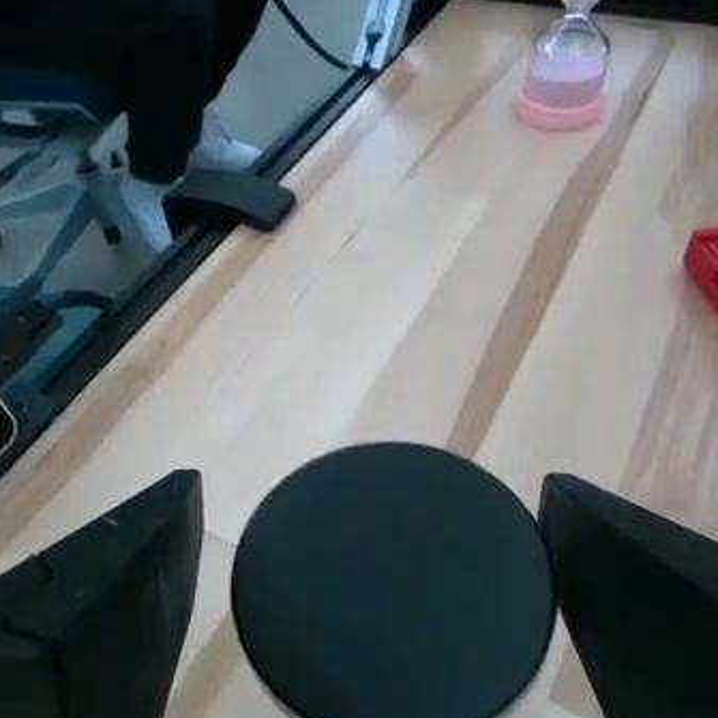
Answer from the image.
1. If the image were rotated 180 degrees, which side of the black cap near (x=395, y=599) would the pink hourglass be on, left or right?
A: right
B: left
B
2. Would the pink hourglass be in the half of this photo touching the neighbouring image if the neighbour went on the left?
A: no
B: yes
A
